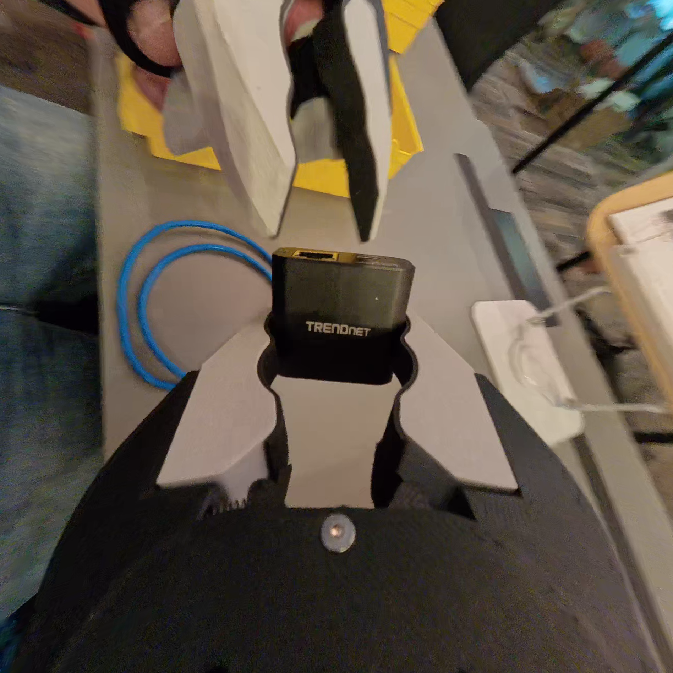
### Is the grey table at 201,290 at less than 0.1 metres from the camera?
no

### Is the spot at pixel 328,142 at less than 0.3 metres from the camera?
yes

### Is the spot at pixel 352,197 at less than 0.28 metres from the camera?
yes

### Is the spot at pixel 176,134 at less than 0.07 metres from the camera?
no

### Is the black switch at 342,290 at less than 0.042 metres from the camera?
no

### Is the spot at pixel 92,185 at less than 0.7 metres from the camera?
yes

